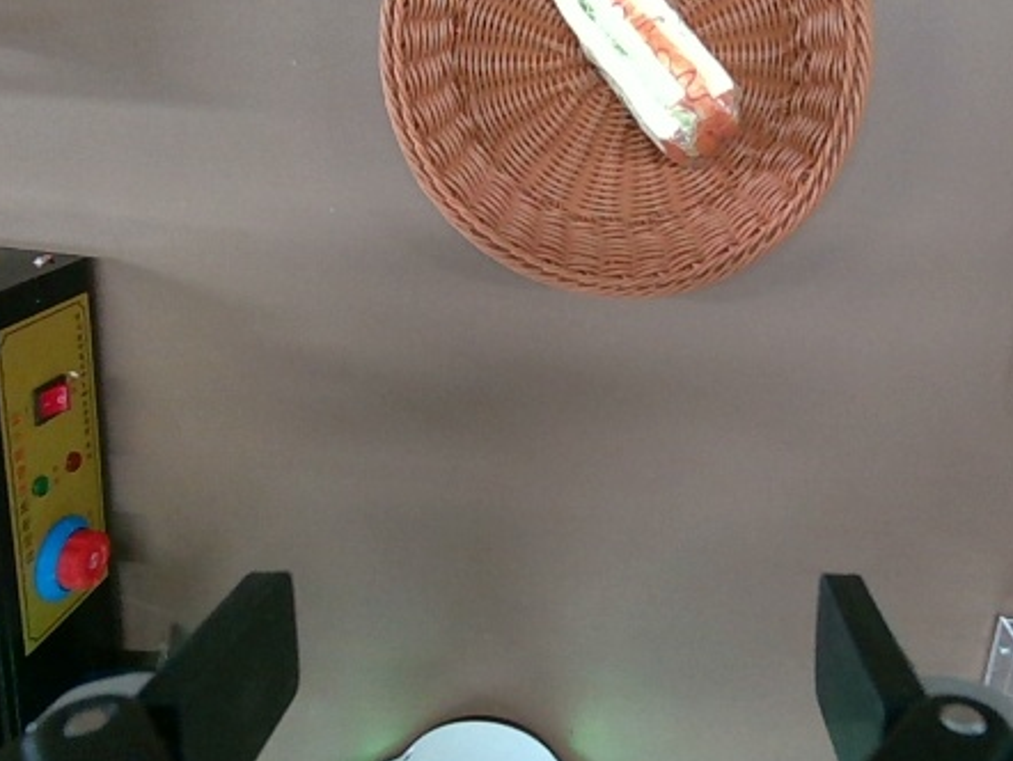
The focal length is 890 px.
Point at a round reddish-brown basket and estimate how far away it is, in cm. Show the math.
Pixel: (466, 131)
Opposite edges: (381, 41), (872, 41)
Size in the image = 872 − 381 = 491 px
Actual size ≈ 29.2 cm
Distance from the camera = focal length × actual size / size in the image = 890 × 29.2 / 491 = 52.9 cm
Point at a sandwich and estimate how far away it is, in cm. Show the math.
Pixel: (645, 46)
Opposite edges: (605, 78), (679, 16)
Size in the image = √((679 − 605)² + (78 − 16)²) = 97 px
Actual size ≈ 5.3 cm
Distance from the camera = focal length × actual size / size in the image = 890 × 5.3 / 97 = 48.6 cm
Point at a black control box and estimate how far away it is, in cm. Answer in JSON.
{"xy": [28, 454], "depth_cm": 57.6}
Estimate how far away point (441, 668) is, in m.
0.723
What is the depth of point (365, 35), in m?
0.583
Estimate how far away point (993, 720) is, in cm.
10.3
